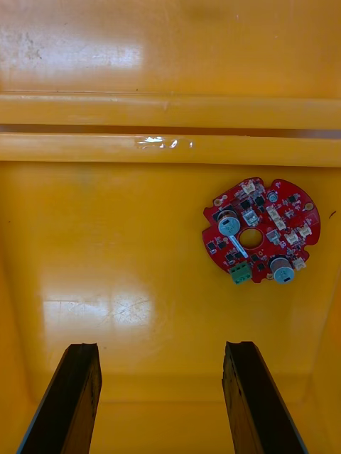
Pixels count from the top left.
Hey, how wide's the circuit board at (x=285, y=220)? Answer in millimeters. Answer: around 91 mm
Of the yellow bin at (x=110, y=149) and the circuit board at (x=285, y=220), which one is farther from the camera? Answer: the circuit board
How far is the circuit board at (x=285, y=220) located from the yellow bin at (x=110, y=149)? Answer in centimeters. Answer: around 14.6 cm
